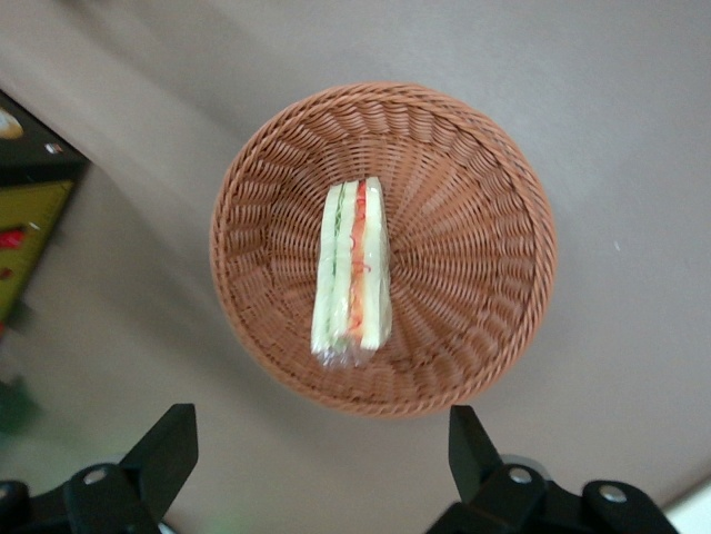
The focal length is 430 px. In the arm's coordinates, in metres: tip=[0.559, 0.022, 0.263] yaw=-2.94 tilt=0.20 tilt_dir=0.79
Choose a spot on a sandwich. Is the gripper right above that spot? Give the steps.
Sandwich: at (353, 274)
Where the gripper would land: (377, 281)
Error right in the image ≈ -0.018 m
Error up in the image ≈ 0.006 m
Image right, in the arm's axes = (cos(yaw), sin(yaw)) = (cos(-2.94), sin(-2.94)) = (-0.980, -0.200)
Image up, in the arm's axes = (-sin(yaw), cos(yaw)) = (0.200, -0.980)
Move = error right × image right + error up × image up = -0.018 × (-0.980, -0.200) + 0.006 × (0.200, -0.980) = (0.019, -0.002) m
Goal = tip + move = (0.559, 0.022) + (0.019, -0.002) = (0.578, 0.020) m
Length of the move = √(0.019² + (-0.002)²) = 0.019 m
Lined up (within 0.02 m)? 0.019 < 0.02, so yes
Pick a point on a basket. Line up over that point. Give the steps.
Basket: at (467, 221)
Where the gripper would land: (377, 281)
Error right in the image ≈ 0.070 m
Error up in the image ≈ 0.034 m
Image right, in the arm's axes = (cos(yaw), sin(yaw)) = (cos(-2.94), sin(-2.94)) = (-0.980, -0.200)
Image up, in the arm's axes = (-sin(yaw), cos(yaw)) = (0.200, -0.980)
Move = error right × image right + error up × image up = 0.070 × (-0.980, -0.200) + 0.034 × (0.200, -0.980) = (-0.062, -0.047) m
Goal = tip + move = (0.559, 0.022) + (-0.062, -0.047) = (0.497, -0.025) m
Length of the move = √((-0.062)² + (-0.047)²) = 0.078 m
Lined up already (within 0.02 m)? 0.078 ≥ 0.02, so no
